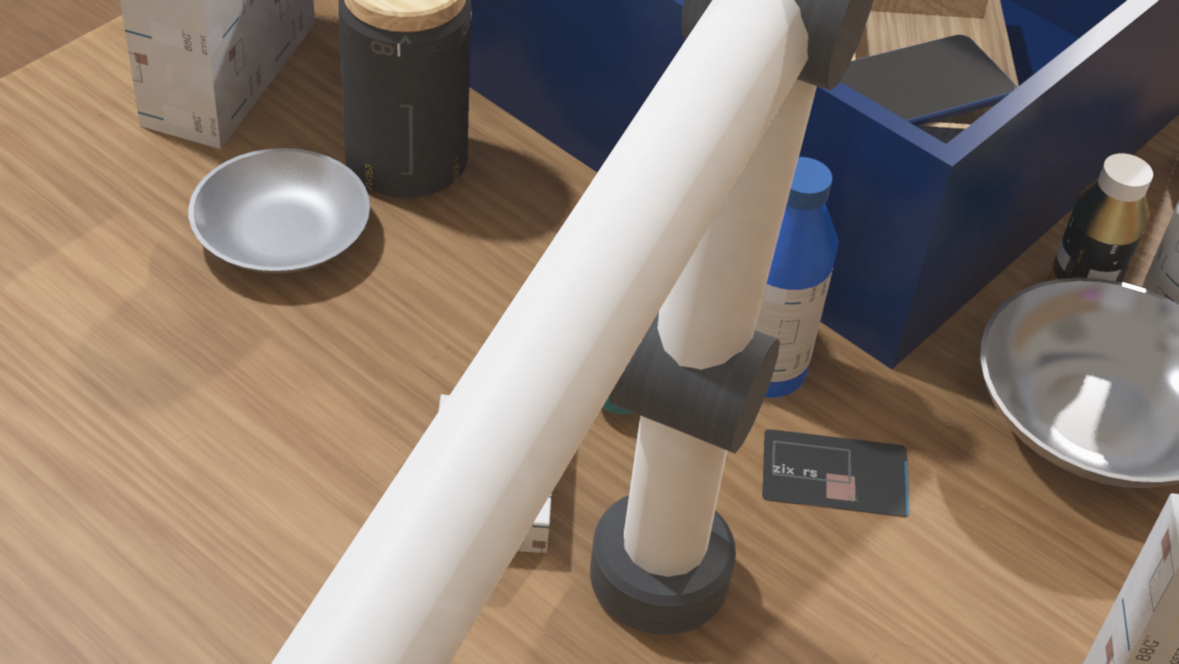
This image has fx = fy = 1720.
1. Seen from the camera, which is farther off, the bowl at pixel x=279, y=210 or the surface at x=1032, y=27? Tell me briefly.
The surface at x=1032, y=27, by depth.
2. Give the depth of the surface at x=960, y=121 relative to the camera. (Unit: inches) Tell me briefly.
Maybe 48 inches.
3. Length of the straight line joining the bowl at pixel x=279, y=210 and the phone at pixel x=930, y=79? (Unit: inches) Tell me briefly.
Estimated: 18 inches.
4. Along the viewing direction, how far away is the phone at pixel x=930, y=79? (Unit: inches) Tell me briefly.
47 inches or so.
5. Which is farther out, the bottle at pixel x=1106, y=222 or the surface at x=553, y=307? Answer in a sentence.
The bottle at pixel x=1106, y=222 is farther.
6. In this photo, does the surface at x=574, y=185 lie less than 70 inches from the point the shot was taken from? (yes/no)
Yes
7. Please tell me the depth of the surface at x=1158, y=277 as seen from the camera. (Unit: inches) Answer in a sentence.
It's 44 inches away.
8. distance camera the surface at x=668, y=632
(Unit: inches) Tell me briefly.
Looks like 37 inches.
